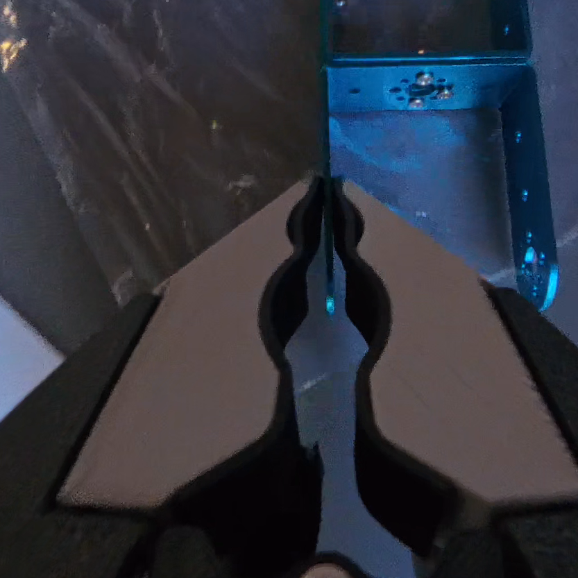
<question>Give the depth of the spot at (74, 148) relative to the camera. Report lengths in centimeters.</question>
<answer>16.9 cm</answer>
<question>Give the depth of the spot at (239, 121) relative to the camera. Report lengths in centimeters.</question>
<answer>16.7 cm</answer>
<question>Give the depth of the spot at (112, 506) relative to the camera. Report lengths in centimeters.</question>
<answer>6.8 cm</answer>
<question>Give the depth of the spot at (147, 554) relative to the camera. Report lengths in centimeters.</question>
<answer>6.4 cm</answer>
<question>Give the depth of the blue H-shaped metal bracket located at (425, 86) relative to the camera. Report lengths in centimeters.</question>
<answer>14.8 cm</answer>
<question>Give the depth of the spot at (338, 482) relative to the camera. Report lengths in centimeters.</question>
<answer>15.5 cm</answer>
